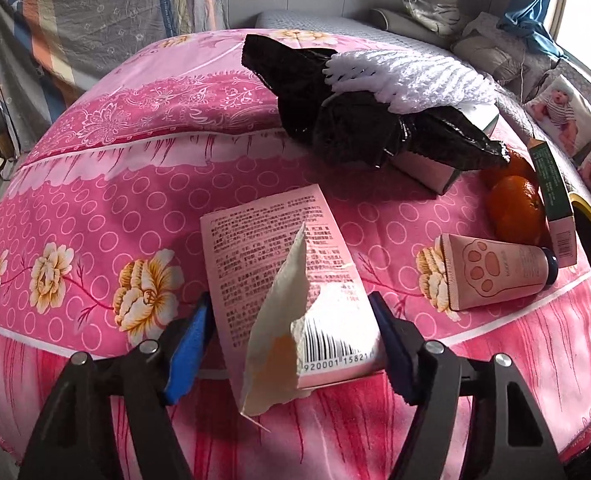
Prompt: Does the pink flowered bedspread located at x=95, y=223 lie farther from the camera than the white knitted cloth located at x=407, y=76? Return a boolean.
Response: true

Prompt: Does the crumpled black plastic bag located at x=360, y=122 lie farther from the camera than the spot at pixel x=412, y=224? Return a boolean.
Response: false

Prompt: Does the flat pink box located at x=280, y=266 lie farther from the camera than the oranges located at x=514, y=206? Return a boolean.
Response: false

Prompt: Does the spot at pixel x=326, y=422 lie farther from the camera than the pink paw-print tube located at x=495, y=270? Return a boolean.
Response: false

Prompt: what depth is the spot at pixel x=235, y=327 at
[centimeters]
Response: Around 9.3 centimeters.

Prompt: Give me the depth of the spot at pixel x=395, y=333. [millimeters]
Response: 81 millimeters or so.

